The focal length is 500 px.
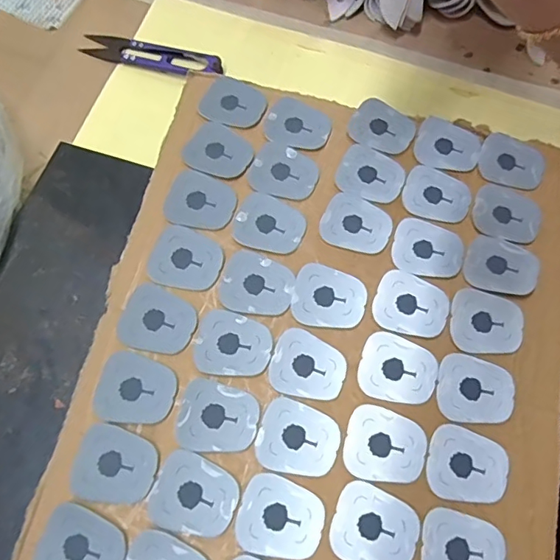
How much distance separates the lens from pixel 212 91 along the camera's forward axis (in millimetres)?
312

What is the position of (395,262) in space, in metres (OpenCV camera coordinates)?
(0.064, -0.010, 0.275)

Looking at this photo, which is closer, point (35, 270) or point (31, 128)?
point (35, 270)

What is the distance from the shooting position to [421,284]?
27.1cm

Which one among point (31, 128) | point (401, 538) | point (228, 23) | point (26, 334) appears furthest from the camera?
point (228, 23)

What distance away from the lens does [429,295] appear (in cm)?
26.9

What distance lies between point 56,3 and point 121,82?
8.9cm

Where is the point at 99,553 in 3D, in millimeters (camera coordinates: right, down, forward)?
(-81, 123, 224)

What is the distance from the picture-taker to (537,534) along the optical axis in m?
0.24

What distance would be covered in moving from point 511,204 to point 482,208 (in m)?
0.02

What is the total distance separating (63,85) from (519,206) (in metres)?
0.31

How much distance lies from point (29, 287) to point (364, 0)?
307 millimetres

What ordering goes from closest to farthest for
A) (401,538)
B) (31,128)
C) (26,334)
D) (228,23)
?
(401,538)
(26,334)
(31,128)
(228,23)

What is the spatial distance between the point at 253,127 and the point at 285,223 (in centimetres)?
6.7

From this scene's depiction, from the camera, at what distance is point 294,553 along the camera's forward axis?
225 mm

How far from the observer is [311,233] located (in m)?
0.28

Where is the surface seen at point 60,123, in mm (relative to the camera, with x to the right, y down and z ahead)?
(-149, -106, 338)

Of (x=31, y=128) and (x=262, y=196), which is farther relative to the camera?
(x=31, y=128)

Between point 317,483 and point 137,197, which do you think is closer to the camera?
point 317,483

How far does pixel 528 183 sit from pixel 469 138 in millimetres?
45

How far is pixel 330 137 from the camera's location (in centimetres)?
30.3

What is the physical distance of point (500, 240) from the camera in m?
0.28

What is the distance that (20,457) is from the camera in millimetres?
245
